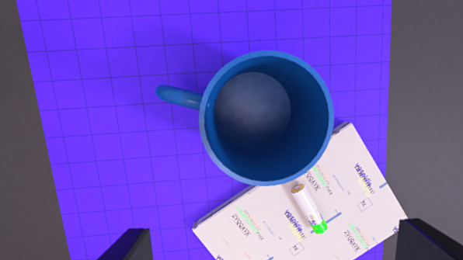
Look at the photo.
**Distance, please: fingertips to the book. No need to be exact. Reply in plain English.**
About 179 mm straight-line.

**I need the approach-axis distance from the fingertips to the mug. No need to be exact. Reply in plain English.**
165 mm along the approach axis.

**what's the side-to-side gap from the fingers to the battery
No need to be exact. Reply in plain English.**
My estimate is 52 mm to the right.

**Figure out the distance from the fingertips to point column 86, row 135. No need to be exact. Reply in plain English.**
Point column 86, row 135 is 226 mm away.

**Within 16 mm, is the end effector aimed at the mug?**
no

